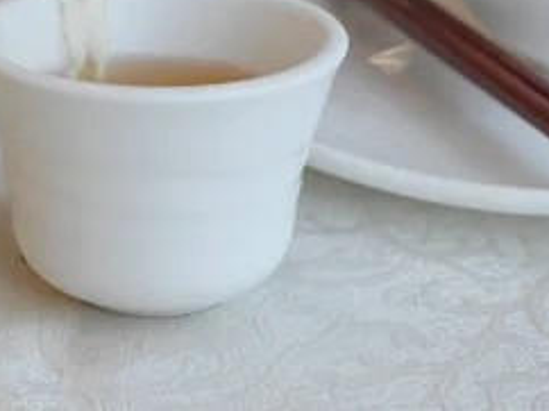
| range to the cup rim at (171, 94) | 0.410m |
| camera-to-white teacup at (159, 146) distance | 0.418m |
| camera range to the spot at pixel (178, 139) | 0.417m |
| the spot at pixel (155, 28) distance to camera | 0.472m |
| the spot at pixel (373, 205) camera distance | 0.484m |
| camera-to-spot at pixel (30, 110) distance | 0.424m |
